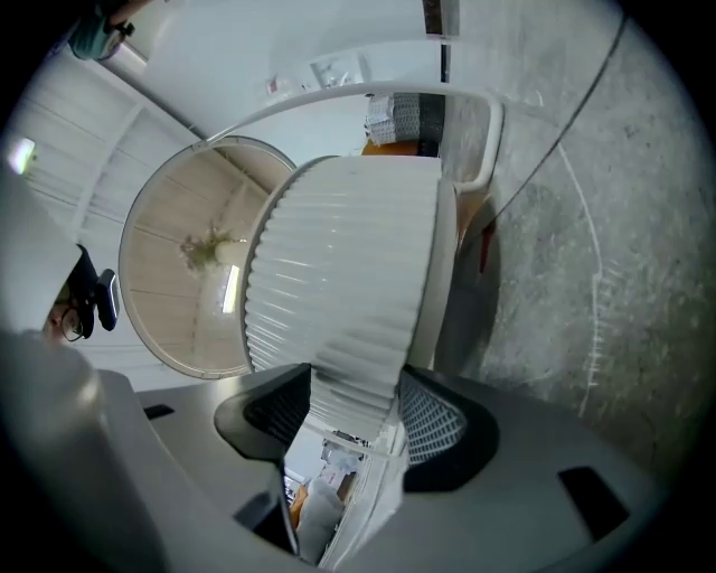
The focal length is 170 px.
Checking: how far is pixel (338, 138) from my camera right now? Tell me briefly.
Somewhere near 144 centimeters.
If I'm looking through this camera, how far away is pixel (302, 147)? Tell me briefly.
Close to 165 centimeters.
